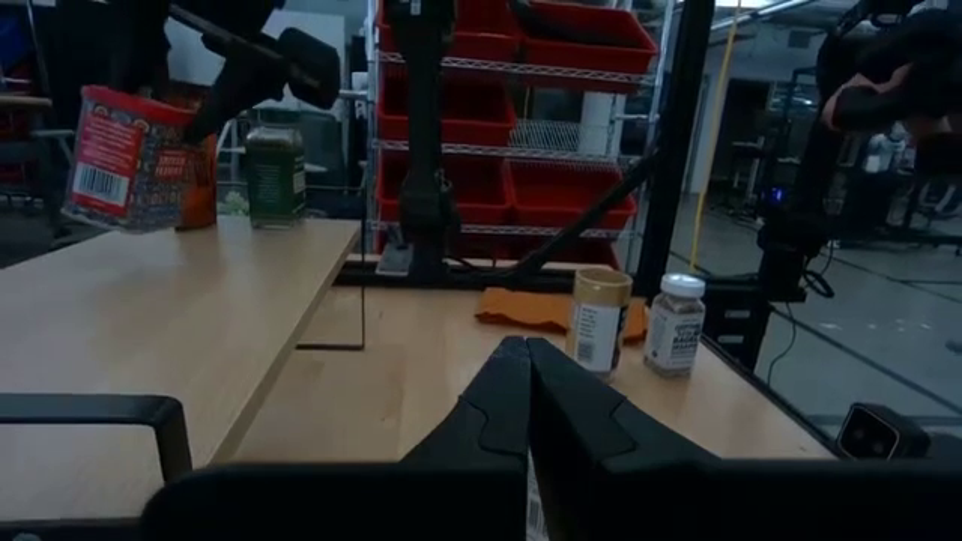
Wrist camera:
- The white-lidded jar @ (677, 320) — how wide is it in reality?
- ~53mm
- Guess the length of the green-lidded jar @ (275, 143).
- ~103mm
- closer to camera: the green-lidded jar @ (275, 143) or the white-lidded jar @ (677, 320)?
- The green-lidded jar
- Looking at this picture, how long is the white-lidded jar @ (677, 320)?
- ~112mm
